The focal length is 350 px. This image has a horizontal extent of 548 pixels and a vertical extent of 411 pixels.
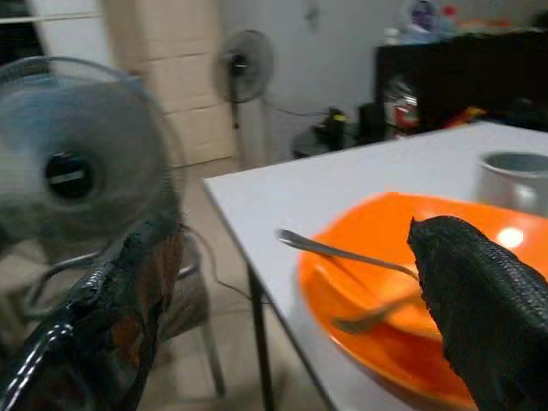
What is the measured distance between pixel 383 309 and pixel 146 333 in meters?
0.21

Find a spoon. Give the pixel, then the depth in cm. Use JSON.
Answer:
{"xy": [344, 253], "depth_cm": 28.5}

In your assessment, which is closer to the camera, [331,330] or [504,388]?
[504,388]

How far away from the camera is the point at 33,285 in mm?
841

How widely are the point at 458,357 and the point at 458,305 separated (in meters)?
0.01

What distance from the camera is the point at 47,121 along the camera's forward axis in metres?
0.68

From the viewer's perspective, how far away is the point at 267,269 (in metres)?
0.37

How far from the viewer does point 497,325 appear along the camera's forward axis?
0.07m

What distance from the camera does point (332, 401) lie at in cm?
23.2

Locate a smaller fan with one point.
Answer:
(247, 68)

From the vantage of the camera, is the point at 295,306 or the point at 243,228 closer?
the point at 295,306

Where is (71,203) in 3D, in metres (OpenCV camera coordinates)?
(-0.403, -0.003, 0.694)

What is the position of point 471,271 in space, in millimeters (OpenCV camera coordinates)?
(40, 13, 72)

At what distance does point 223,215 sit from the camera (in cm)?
51.1

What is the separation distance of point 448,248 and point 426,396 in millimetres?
175

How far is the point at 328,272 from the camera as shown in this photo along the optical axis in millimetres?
273

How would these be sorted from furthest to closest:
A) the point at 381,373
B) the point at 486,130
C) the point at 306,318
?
the point at 486,130 → the point at 306,318 → the point at 381,373

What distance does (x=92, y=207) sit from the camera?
71.5cm
